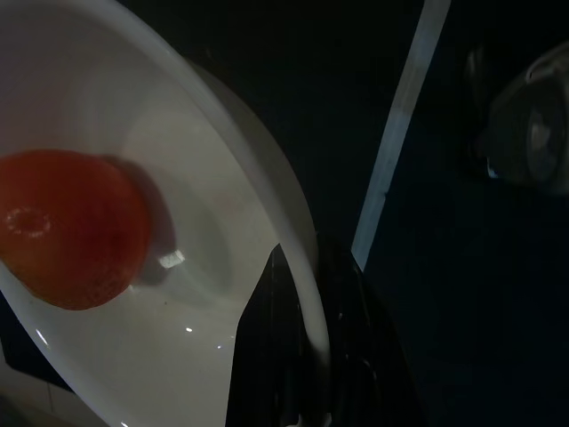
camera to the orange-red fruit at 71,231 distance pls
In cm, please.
10.7
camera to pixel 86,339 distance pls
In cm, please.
15.7
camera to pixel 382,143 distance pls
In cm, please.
54.2
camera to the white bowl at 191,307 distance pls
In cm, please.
15.1
